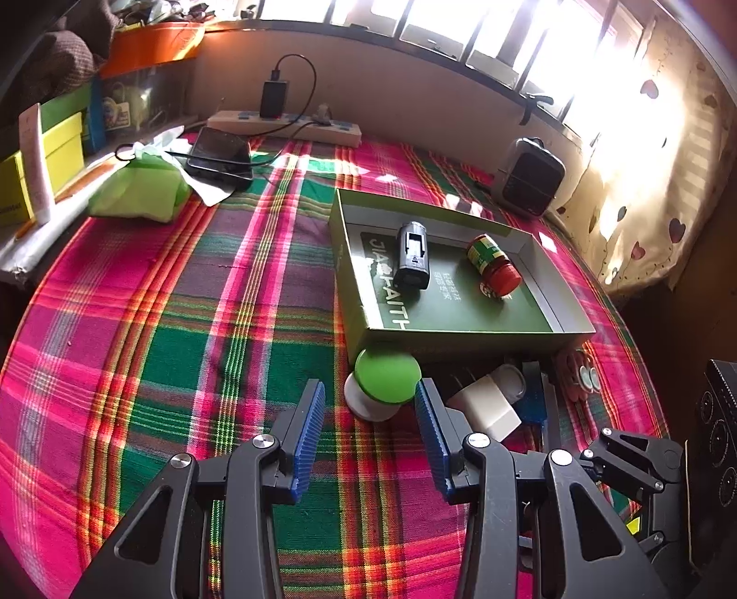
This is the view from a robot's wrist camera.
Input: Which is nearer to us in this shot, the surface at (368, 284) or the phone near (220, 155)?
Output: Of the phone near (220, 155) and the surface at (368, 284), the one nearer the lens is the surface at (368, 284).
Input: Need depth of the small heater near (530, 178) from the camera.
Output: The distance from the camera to the small heater near (530, 178) is 15 inches.
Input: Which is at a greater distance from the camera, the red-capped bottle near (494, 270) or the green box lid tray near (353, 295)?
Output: Between the red-capped bottle near (494, 270) and the green box lid tray near (353, 295), the one lying at greater depth is the red-capped bottle.
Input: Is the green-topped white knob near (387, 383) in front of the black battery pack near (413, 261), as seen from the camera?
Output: yep
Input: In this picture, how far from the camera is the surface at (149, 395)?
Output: In camera coordinates, the surface at (149, 395) has a depth of 5 inches.
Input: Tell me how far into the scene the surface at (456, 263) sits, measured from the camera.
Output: The picture puts the surface at (456, 263) at a depth of 10 inches.
